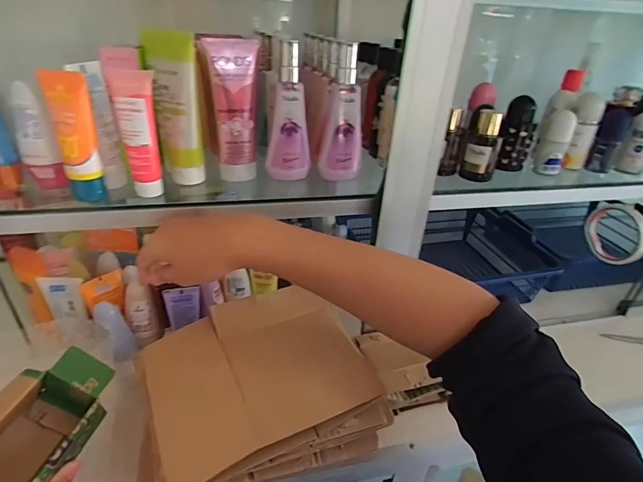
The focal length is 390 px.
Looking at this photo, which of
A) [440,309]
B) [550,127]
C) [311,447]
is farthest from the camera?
[550,127]

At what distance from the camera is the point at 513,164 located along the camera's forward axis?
1.840ft

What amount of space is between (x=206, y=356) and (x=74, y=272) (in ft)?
0.958

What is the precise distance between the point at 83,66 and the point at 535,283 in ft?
2.457

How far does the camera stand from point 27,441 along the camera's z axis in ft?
1.077

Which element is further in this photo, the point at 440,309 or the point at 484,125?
the point at 484,125

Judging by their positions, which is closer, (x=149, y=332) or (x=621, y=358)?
(x=149, y=332)

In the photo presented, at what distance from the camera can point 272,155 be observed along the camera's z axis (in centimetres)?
47.3

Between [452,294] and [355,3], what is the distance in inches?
19.74

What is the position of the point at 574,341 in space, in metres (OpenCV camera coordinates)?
(0.448, 0.178, 0.683)

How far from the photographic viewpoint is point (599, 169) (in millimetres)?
578

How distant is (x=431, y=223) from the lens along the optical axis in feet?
3.148

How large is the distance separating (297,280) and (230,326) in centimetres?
12.0

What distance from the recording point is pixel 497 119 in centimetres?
48.5

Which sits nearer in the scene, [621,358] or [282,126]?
[282,126]

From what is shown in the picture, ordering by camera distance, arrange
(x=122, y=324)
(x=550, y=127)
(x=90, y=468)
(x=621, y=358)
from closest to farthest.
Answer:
1. (x=90, y=468)
2. (x=122, y=324)
3. (x=550, y=127)
4. (x=621, y=358)

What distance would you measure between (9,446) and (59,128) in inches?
11.20

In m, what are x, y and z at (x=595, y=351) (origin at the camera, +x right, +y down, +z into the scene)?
(0.478, 0.193, 0.671)

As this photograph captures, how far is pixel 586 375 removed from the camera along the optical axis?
0.699 meters

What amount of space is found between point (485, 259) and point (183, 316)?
2.021 ft

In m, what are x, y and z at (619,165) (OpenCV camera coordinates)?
(0.468, -0.119, 0.605)

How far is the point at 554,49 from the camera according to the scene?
30.01 inches

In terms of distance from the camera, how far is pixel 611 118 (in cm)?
54.6
